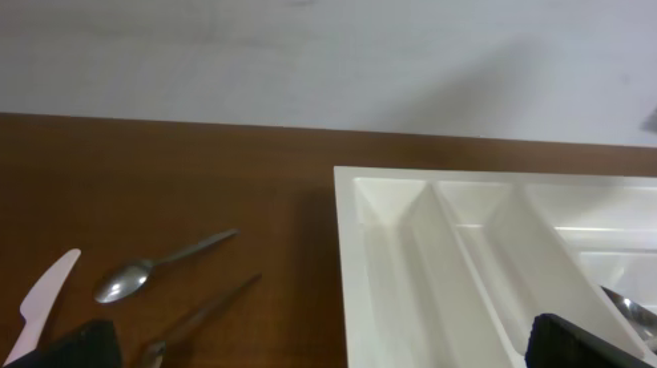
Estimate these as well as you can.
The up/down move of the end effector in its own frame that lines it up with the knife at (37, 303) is 144mm down.
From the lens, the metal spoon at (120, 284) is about 323mm away.
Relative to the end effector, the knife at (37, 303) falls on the left.
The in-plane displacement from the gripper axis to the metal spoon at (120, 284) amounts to 155mm to the left and 136mm down.
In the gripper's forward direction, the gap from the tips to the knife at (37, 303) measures 174mm.
